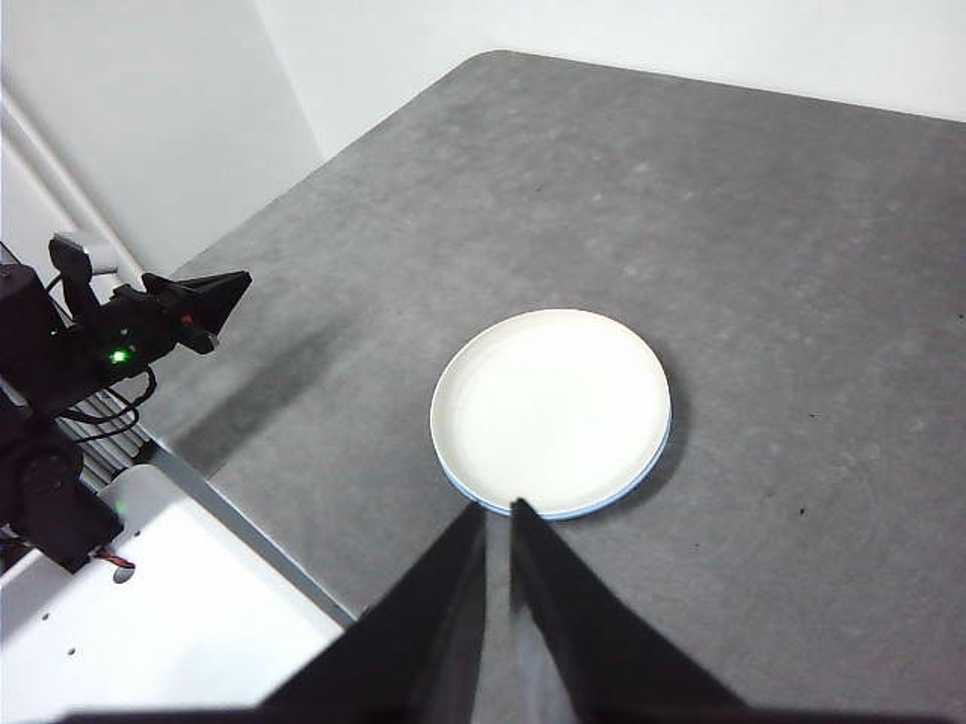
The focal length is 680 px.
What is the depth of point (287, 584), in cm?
54.7
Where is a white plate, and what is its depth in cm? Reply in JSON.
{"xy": [551, 408], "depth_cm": 58.7}
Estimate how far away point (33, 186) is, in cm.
124.3
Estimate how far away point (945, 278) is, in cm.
59.7
